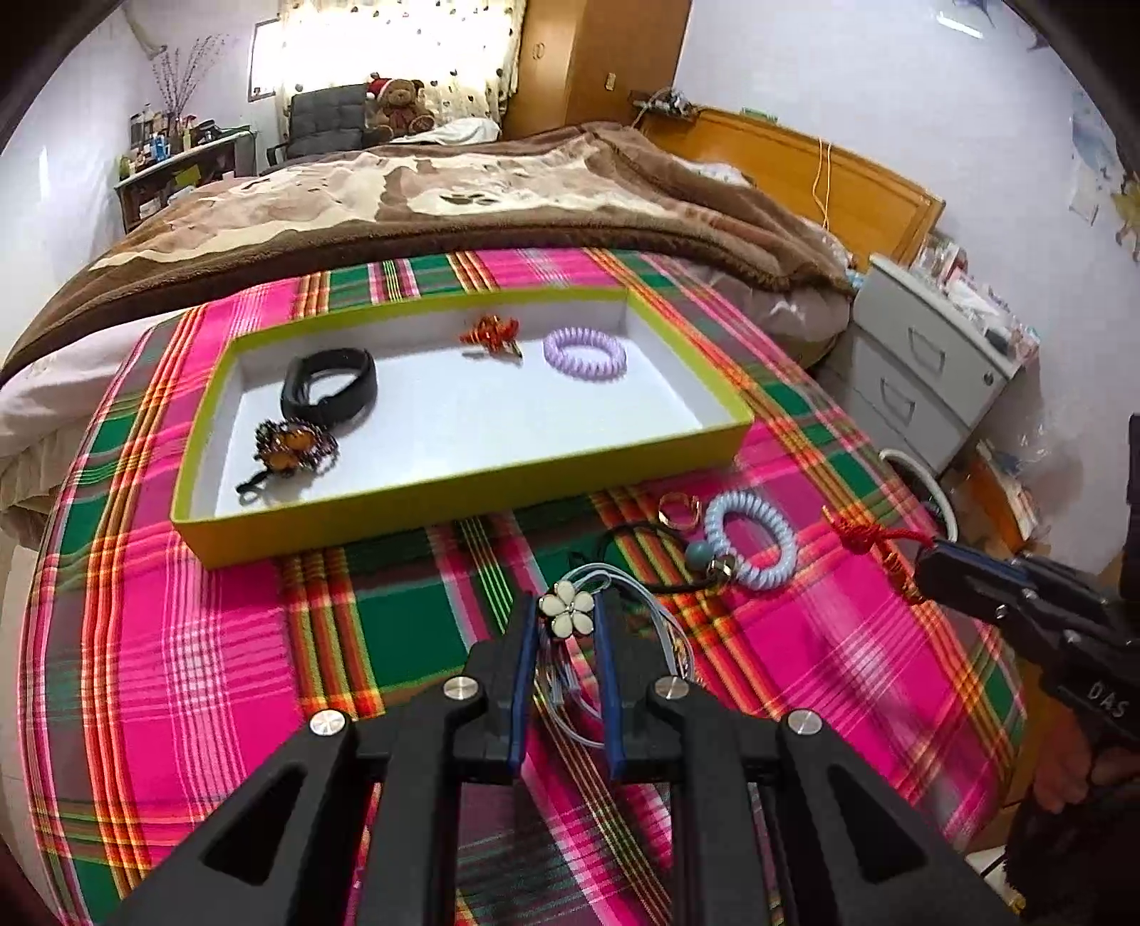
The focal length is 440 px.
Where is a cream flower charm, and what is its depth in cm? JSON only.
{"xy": [568, 609], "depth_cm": 12.0}
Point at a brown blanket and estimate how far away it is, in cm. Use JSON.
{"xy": [596, 184], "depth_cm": 103.6}
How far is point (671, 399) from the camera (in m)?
0.267
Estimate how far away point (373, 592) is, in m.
0.158
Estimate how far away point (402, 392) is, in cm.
23.1
